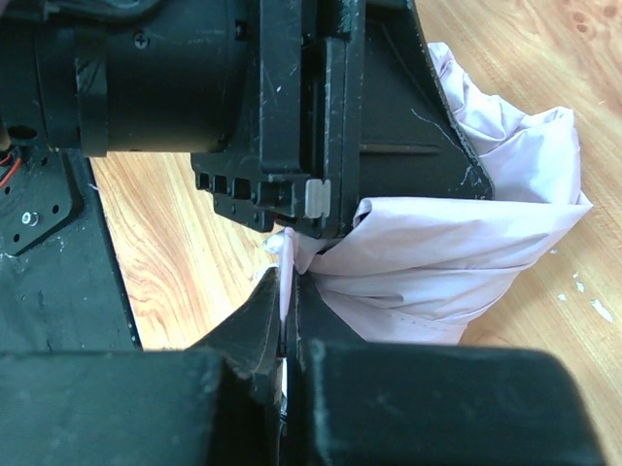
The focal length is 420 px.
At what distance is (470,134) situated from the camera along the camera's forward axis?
15.3cm

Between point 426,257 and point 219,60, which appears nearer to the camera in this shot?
point 219,60

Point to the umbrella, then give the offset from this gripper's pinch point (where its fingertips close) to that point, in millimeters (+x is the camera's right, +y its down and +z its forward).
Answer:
[460, 261], offset (62, -8, -17)

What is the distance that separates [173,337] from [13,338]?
132 mm

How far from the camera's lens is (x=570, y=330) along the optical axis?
168 millimetres

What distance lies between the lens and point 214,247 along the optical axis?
0.757 feet

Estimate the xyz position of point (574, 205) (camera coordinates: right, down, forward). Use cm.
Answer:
(8.2, -0.9, 13.5)

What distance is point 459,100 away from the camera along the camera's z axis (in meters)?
0.155

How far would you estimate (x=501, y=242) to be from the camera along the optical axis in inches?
5.08

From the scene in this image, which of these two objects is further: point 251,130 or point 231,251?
point 231,251

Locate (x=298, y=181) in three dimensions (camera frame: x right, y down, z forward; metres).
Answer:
(-0.003, -0.012, 0.098)

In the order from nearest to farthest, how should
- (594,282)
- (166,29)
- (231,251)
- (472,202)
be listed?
1. (166,29)
2. (472,202)
3. (594,282)
4. (231,251)

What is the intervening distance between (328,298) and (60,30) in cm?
10.1

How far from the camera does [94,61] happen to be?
8.5cm

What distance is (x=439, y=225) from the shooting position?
12.0cm

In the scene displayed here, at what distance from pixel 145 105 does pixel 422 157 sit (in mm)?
88

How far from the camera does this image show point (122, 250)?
254mm

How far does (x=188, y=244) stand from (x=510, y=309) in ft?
0.546
